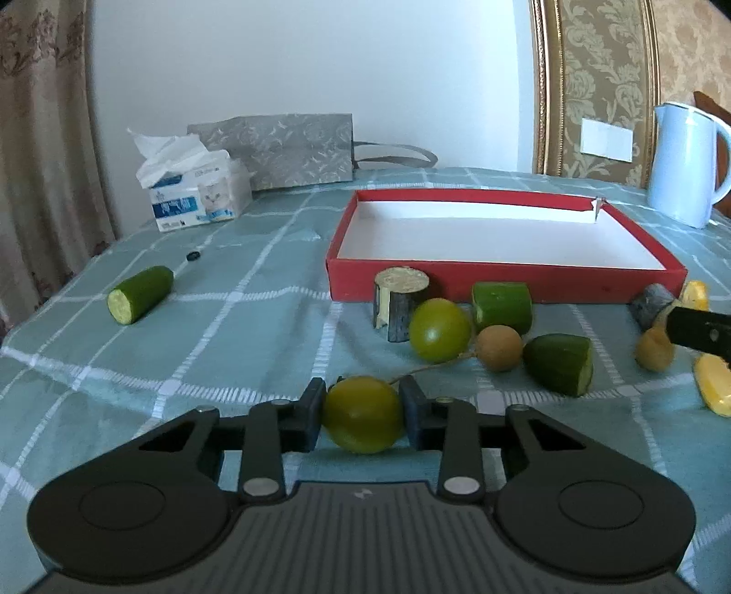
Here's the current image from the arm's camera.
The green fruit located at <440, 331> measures 3 centimeters across.
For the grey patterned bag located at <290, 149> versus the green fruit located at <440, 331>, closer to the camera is the green fruit.
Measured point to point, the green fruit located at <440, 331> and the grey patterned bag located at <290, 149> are 46 centimeters apart.
